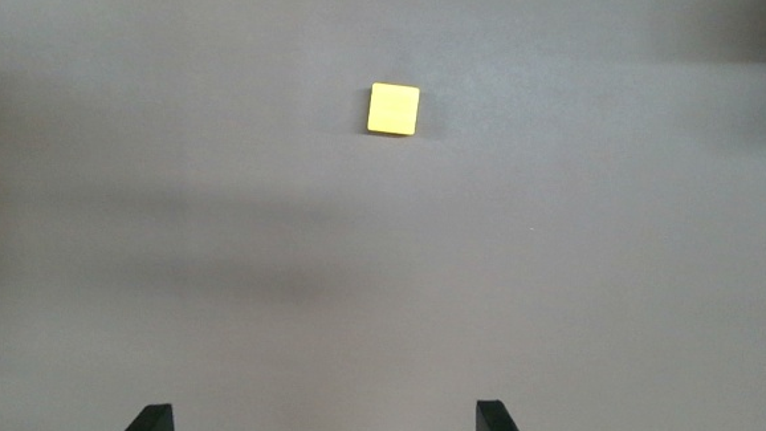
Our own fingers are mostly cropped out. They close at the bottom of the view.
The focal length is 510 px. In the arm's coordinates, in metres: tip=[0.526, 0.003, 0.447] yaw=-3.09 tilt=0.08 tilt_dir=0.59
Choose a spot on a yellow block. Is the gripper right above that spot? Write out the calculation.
Yellow block: pixel (395, 109)
Going straight down, the gripper lands at: (373, 215)
Gap right in the image ~ 0.026 m
Gap up in the image ~ 0.120 m
Image right, in the arm's axes = (cos(yaw), sin(yaw)) = (cos(-3.09), sin(-3.09)) = (-0.999, -0.052)
Image up, in the arm's axes = (-sin(yaw), cos(yaw)) = (0.052, -0.999)
Move = gap right * image right + gap up * image up = 0.026 * (-0.999, -0.052) + 0.120 * (0.052, -0.999) = (-0.020, -0.121) m
Goal = tip + move = (0.526, 0.003) + (-0.020, -0.121) = (0.506, -0.118) m
Distance to move = sqrt((-0.020)**2 + (-0.121)**2) = 0.123 m
Lined up (within 0.02 m)? 0.123 >= 0.02, so no
